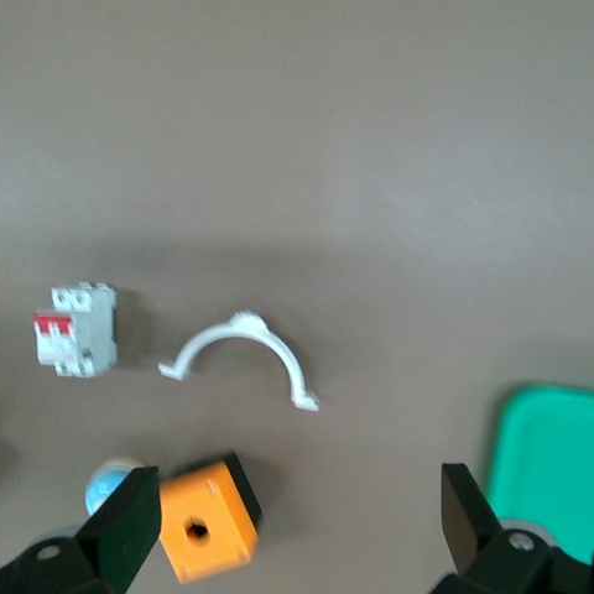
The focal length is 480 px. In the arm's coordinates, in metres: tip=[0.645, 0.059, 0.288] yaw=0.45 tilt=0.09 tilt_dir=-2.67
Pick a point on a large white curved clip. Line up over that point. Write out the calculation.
Large white curved clip: pixel (245, 324)
Where the gripper would land: (346, 326)
Error right in the image ≈ -0.091 m
Error up in the image ≈ 0.004 m
Image right, in the arm's axes = (cos(yaw), sin(yaw)) = (cos(0.45), sin(0.45)) = (0.900, 0.435)
Image up, in the arm's axes = (-sin(yaw), cos(yaw)) = (-0.435, 0.900)
Move = error right · image right + error up · image up = -0.091 · (0.900, 0.435) + 0.004 · (-0.435, 0.900) = (-0.084, -0.036) m
Target = tip + move = (0.645, 0.059) + (-0.084, -0.036) = (0.561, 0.023) m
Length of the move = √((-0.084)² + (-0.036)²) = 0.091 m
Lined up to begin with (within 0.02 m)? 0.091 ≥ 0.02, so no
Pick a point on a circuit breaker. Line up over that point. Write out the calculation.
Circuit breaker: pixel (74, 333)
Where the gripper would land: (346, 326)
Error right in the image ≈ -0.228 m
Error up in the image ≈ 0.004 m
Image right, in the arm's axes = (cos(yaw), sin(yaw)) = (cos(0.45), sin(0.45)) = (0.900, 0.435)
Image up, in the arm's axes = (-sin(yaw), cos(yaw)) = (-0.435, 0.900)
Move = error right · image right + error up · image up = -0.228 · (0.900, 0.435) + 0.004 · (-0.435, 0.900) = (-0.207, -0.096) m
Target = tip + move = (0.645, 0.059) + (-0.207, -0.096) = (0.438, -0.037) m
Length of the move = √((-0.207)² + (-0.096)²) = 0.228 m
Lined up to begin with (within 0.02 m)? 0.228 ≥ 0.02, so no
